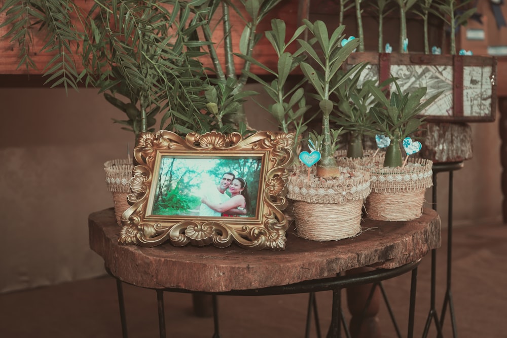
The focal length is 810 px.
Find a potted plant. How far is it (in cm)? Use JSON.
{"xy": [328, 181], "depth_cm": 115.3}
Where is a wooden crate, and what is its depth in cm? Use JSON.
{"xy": [440, 77], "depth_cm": 152.0}
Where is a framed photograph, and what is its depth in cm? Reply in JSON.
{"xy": [209, 191], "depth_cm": 116.2}
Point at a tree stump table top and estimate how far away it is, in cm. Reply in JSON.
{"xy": [263, 261], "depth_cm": 108.8}
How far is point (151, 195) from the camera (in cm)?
117.5
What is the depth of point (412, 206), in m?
1.265
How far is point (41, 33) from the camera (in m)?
1.354
